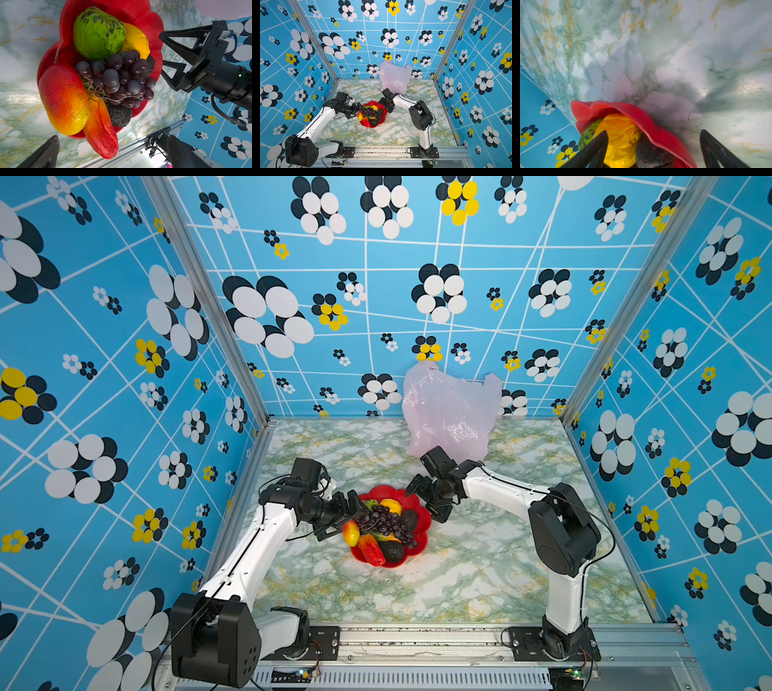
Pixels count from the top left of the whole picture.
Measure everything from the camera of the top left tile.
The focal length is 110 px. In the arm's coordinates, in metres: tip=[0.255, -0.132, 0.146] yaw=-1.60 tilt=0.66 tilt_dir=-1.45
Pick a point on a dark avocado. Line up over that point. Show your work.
Dark avocado: pixel (119, 113)
Going straight down, the gripper lands at: (87, 113)
Error right in the picture ≈ 0.052 m
Error up in the picture ≈ -0.028 m
Picture right, in the arm's axes = (cos(yaw), sin(yaw)) = (cos(-1.60), sin(-1.60)) = (-0.029, -1.000)
Picture up, in the arm's axes = (-sin(yaw), cos(yaw)) = (1.000, -0.029)
Move = error right × picture right + error up × picture up = 0.052 × (-0.029, -1.000) + (-0.028) × (1.000, -0.029) = (-0.030, -0.051) m
Target = tip + move = (0.255, -0.132) + (-0.030, -0.051) = (0.225, -0.183) m
Distance to move = √((-0.030)² + (-0.051)²) = 0.059 m
Lined up already (within 0.02 m)? 0.059 ≥ 0.02, so no
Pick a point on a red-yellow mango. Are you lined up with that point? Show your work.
Red-yellow mango: pixel (65, 98)
Going straight down, the gripper lands at: (87, 113)
Error right in the picture ≈ -0.021 m
Error up in the picture ≈ 0.023 m
Picture right, in the arm's axes = (cos(yaw), sin(yaw)) = (cos(-1.60), sin(-1.60)) = (-0.029, -1.000)
Picture up, in the arm's axes = (-sin(yaw), cos(yaw)) = (1.000, -0.029)
Move = error right × picture right + error up × picture up = -0.021 × (-0.029, -1.000) + 0.023 × (1.000, -0.029) = (0.024, 0.020) m
Target = tip + move = (0.255, -0.132) + (0.024, 0.020) = (0.279, -0.112) m
Distance to move = √(0.024² + 0.020²) = 0.031 m
Lined up (within 0.02 m)? 0.031 ≥ 0.02, so no
